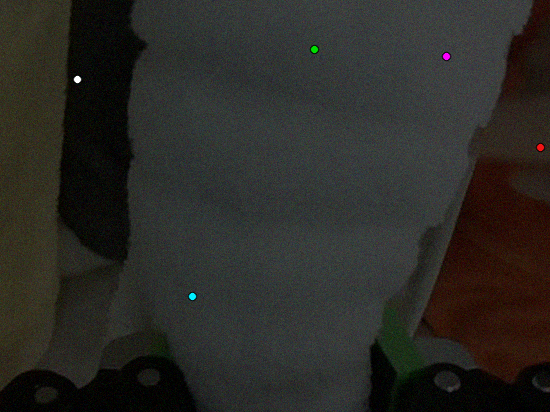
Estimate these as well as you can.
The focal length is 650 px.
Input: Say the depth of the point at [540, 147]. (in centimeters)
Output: 21.3
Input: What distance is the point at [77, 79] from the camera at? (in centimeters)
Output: 22.1
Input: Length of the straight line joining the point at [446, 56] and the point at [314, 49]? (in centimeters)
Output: 2.0
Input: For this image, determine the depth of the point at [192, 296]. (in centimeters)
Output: 10.9
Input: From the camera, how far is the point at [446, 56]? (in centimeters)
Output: 9.3
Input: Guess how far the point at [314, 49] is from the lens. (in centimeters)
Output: 9.1
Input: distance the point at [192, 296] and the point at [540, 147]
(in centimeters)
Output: 15.3
